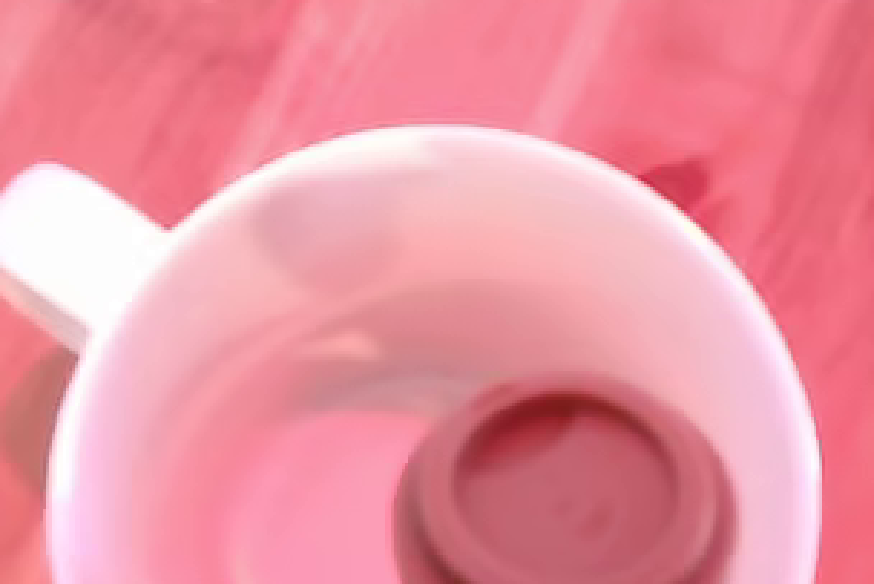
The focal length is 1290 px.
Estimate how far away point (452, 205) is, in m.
0.156
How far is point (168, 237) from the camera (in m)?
0.142
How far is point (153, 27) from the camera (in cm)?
23.4
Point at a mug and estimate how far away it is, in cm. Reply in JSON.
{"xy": [274, 346], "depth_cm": 17.4}
